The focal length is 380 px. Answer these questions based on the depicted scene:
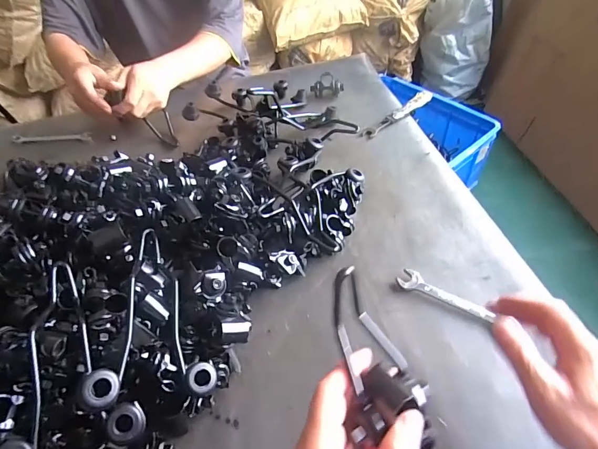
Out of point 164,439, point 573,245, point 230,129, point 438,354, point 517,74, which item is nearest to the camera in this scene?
point 164,439

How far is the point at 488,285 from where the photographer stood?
0.482 meters

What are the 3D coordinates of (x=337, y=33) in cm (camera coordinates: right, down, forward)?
(18.3, -90.4, 180.0)

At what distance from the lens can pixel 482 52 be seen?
1.806 m

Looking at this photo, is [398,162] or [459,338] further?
[398,162]

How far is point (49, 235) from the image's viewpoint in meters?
0.465

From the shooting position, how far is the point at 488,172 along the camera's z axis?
1662 millimetres

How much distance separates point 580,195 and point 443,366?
1.442 metres

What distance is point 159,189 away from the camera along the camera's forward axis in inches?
18.21

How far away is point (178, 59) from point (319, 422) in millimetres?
772

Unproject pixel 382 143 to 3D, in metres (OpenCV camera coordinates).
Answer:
(0.152, -0.148, 0.694)

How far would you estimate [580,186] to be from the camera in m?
1.482

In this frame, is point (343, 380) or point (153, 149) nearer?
point (343, 380)

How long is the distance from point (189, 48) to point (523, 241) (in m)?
1.384

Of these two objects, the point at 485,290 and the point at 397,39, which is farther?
the point at 397,39

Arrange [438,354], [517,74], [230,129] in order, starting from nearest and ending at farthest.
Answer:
[438,354] < [230,129] < [517,74]

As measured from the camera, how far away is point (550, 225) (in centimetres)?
147.5

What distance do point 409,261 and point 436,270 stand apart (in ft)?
0.122

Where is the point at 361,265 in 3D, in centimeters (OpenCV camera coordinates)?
(8.8, 5.7, 52.9)

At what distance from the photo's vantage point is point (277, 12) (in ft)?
5.479

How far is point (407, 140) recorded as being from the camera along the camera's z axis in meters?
0.693

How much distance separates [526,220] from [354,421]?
1.523 m

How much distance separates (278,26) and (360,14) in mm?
396
